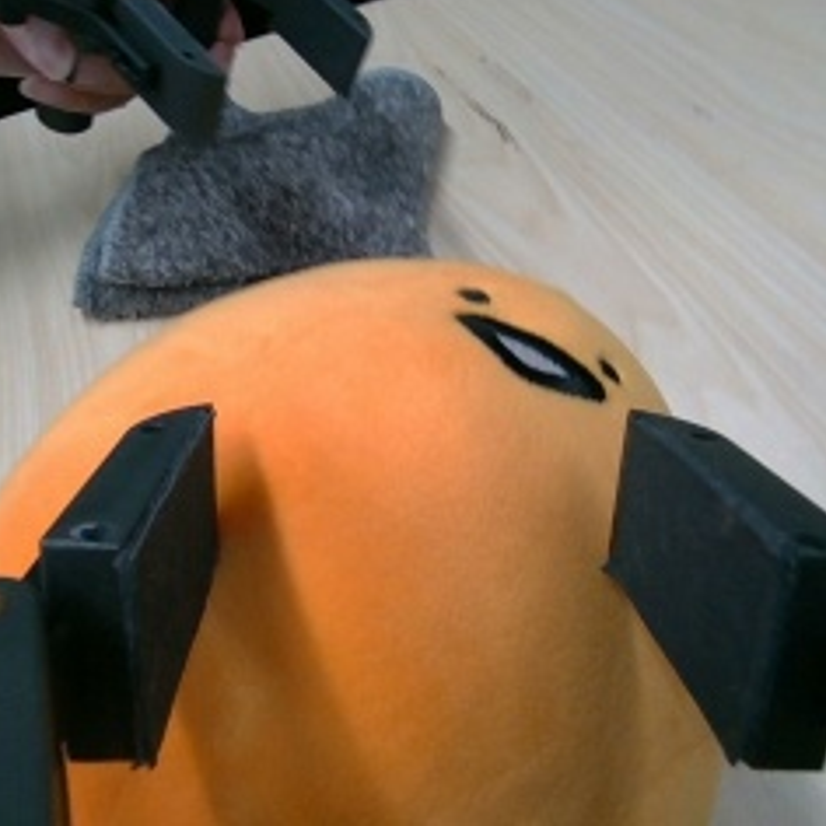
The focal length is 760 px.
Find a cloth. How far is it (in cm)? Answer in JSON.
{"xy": [288, 197], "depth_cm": 28.1}
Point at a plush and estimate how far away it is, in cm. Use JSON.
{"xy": [432, 680], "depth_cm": 9.2}
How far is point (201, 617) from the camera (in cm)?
9.3
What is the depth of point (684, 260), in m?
0.277
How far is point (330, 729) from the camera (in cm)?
9.0
